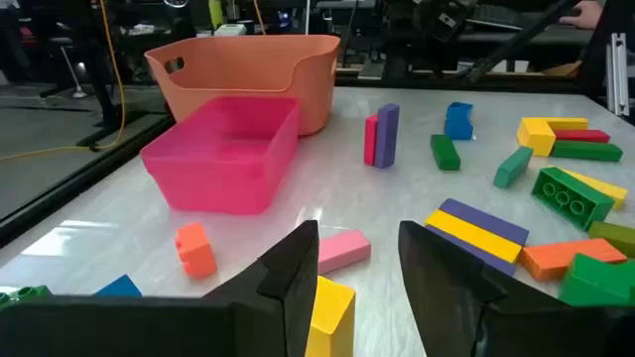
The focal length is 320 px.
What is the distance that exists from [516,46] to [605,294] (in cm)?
55.3

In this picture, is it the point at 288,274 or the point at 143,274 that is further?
the point at 143,274

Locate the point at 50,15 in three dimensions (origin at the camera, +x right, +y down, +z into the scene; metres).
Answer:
(-1.642, -1.013, 1.934)

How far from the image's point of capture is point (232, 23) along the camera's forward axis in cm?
213.5

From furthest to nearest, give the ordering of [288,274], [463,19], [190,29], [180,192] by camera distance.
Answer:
[190,29]
[463,19]
[180,192]
[288,274]

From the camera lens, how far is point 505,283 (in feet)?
0.21

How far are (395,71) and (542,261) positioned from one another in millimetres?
517

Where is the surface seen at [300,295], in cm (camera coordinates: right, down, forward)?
(-0.5, 2.7, 7.6)

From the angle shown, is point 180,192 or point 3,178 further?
point 3,178

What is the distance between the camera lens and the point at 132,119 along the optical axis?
9.360ft

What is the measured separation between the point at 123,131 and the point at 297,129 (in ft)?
9.01

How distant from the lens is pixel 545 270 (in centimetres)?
24.5

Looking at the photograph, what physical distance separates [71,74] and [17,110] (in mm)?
605

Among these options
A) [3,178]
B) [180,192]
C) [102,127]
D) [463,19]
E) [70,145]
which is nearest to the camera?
[180,192]

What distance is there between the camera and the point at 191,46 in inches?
21.95

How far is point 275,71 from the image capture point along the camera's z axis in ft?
1.93

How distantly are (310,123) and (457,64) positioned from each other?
63.6cm

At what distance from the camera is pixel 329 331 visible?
0.503ft

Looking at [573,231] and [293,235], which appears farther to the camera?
[573,231]

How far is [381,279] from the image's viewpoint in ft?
0.84

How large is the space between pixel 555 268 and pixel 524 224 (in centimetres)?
6.8

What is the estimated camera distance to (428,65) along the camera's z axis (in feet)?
2.27

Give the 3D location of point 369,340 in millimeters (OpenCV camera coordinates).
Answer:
(33, 106, 214)
